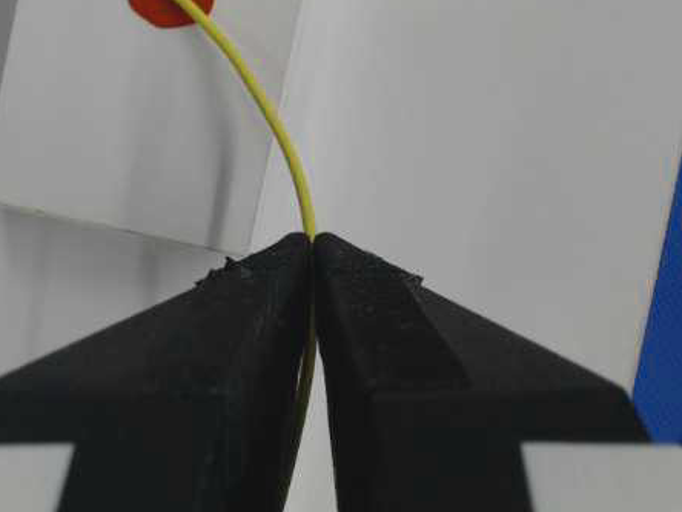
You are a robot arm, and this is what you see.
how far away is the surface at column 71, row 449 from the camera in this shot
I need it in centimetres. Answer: 7 cm
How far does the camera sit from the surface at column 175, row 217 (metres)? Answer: 0.19 m
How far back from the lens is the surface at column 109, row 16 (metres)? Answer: 0.19 m
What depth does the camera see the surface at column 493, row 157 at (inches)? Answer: 9 in
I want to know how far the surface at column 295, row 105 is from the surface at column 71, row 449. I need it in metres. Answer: 0.15 m
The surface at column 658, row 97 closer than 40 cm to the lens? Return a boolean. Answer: true
